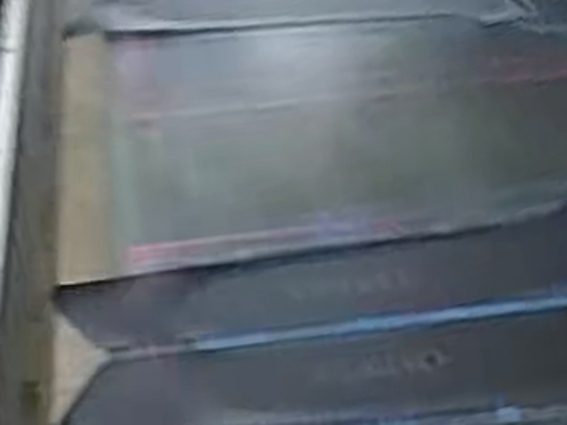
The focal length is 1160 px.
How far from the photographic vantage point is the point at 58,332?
2.697ft

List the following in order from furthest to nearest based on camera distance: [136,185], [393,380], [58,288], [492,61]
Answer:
[492,61] > [136,185] > [58,288] > [393,380]

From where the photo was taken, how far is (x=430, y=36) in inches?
43.90

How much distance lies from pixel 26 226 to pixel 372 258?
265mm

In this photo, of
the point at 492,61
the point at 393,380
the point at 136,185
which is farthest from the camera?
the point at 492,61

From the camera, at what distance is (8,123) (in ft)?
3.247

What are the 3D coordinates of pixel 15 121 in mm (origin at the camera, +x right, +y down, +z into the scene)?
(-227, -78, 994)

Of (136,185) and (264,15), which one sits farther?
(264,15)

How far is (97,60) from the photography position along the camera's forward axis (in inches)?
43.10

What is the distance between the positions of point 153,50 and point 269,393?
46.2 centimetres

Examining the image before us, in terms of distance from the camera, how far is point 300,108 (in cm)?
104.5

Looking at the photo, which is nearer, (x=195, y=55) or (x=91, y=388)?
(x=91, y=388)

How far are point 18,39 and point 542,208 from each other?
1.654ft

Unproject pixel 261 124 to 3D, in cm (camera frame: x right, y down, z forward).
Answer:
(-1.9, -7.8, 103.3)

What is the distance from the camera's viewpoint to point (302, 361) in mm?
795

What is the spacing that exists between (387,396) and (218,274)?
17.4cm

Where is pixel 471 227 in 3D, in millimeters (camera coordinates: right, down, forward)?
(147, 12, 905)

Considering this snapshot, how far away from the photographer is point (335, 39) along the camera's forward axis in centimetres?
113.1

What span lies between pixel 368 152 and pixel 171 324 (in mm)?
255

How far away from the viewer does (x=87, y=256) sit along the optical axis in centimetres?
87.5

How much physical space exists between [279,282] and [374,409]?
143 millimetres

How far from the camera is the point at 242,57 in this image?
1.109 meters

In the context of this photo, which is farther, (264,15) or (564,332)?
(264,15)
